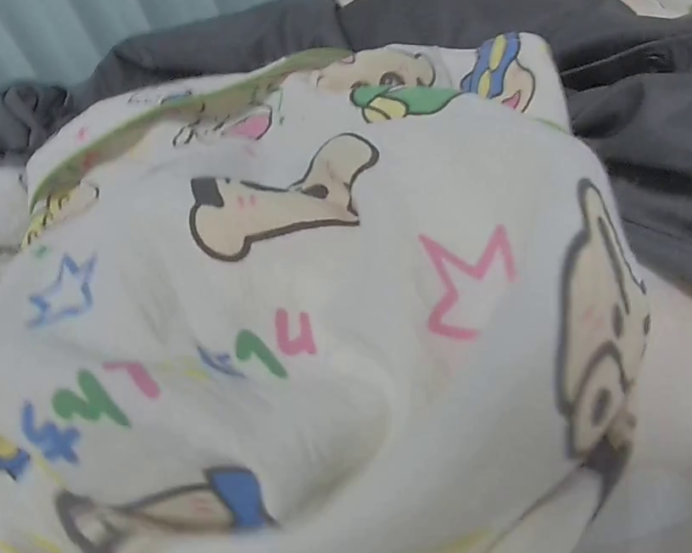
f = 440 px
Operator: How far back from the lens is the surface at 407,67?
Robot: 0.181 m
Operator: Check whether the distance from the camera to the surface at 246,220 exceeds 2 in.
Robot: yes
